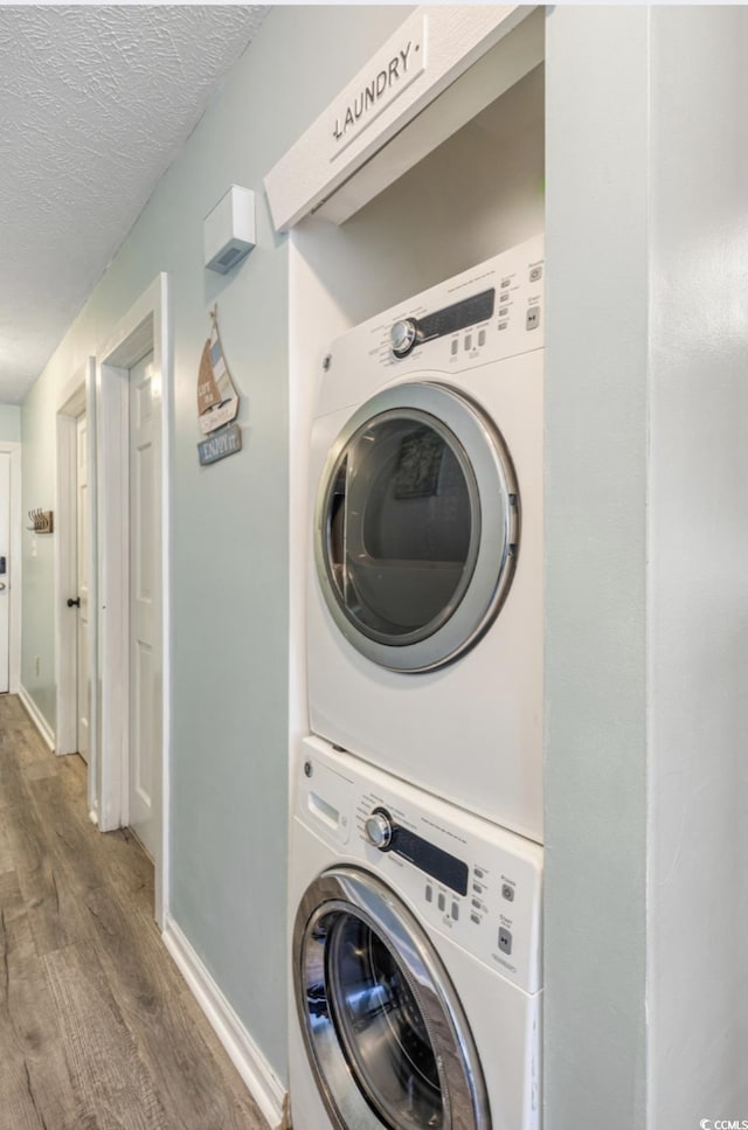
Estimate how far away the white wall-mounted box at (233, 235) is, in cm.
137.4
